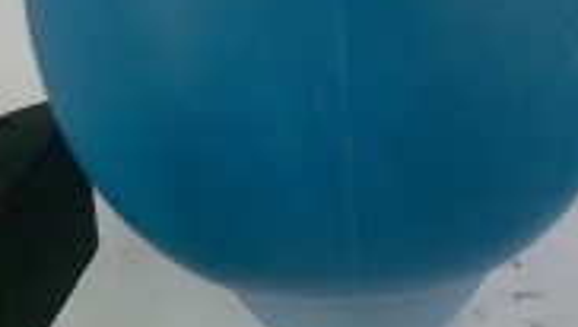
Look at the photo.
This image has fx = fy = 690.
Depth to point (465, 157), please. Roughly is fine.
5 cm.
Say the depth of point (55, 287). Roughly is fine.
9 cm.
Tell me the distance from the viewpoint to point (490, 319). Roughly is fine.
20 cm.
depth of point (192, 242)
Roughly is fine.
5 cm.
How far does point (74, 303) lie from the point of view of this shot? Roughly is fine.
21 cm.
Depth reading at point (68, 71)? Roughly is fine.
5 cm.
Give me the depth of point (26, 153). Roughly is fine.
8 cm.
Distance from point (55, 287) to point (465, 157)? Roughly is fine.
6 cm.
